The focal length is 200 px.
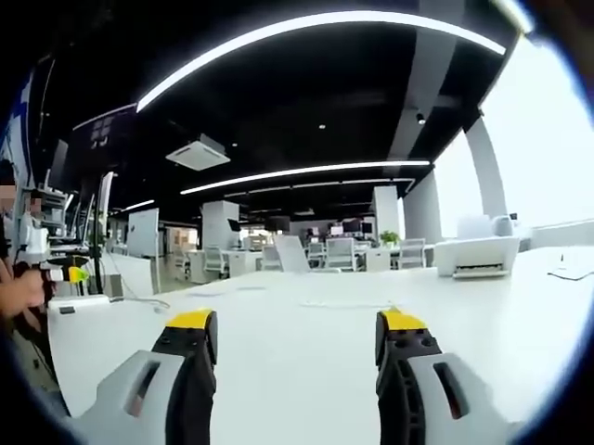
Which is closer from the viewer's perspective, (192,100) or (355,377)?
(355,377)

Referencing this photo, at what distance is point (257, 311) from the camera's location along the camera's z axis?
470mm

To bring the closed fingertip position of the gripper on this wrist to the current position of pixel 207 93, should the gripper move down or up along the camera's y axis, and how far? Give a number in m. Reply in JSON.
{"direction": "up", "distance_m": 1.724}

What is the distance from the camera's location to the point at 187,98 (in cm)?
185.7

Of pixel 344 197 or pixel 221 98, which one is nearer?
pixel 221 98

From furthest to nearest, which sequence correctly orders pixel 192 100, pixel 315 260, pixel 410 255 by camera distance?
pixel 315 260 → pixel 410 255 → pixel 192 100

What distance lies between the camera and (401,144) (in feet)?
10.524

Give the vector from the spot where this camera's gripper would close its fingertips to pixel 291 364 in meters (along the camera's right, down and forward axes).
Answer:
(-0.017, 0.143, 0.098)

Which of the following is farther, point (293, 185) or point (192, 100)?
point (293, 185)

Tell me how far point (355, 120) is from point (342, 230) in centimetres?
332.8

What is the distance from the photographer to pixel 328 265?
3083mm

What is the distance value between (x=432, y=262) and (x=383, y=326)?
342.5 cm

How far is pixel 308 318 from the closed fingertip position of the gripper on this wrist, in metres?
0.331

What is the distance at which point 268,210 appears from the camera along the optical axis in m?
5.717

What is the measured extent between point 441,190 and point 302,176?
3463mm

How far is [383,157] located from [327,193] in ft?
7.016

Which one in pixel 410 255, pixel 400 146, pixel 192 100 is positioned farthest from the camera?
pixel 400 146

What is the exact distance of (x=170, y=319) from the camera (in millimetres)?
341

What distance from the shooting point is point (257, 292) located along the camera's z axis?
0.675 meters

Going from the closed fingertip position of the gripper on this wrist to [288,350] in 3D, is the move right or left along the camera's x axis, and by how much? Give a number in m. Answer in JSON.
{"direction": "left", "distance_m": 0.024}

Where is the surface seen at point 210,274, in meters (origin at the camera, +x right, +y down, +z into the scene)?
(-1.871, 1.085, 3.876)

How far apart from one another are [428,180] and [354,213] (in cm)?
237.4

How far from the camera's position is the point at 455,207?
2.933m

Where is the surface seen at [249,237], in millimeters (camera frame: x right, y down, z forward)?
(-1317, 355, 5373)

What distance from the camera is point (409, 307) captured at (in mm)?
405

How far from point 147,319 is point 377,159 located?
14.935 ft

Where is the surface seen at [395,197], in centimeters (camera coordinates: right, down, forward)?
(292.6, -80.1, 518.4)
